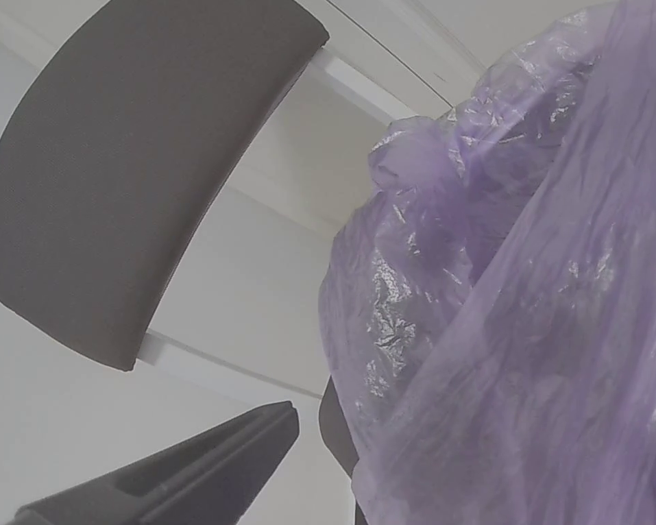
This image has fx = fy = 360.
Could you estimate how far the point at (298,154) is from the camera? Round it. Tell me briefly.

I'd say 60 cm.

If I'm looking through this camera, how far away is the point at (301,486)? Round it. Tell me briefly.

I'd say 71 cm.

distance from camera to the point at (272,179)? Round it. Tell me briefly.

About 66 cm from the camera.

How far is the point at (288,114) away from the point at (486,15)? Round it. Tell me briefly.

About 32 cm.

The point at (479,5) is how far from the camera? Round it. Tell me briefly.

It's roughly 34 cm from the lens.

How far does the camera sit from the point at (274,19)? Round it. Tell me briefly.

It's 32 cm away.

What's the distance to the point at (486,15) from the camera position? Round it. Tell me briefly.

Its depth is about 34 cm.

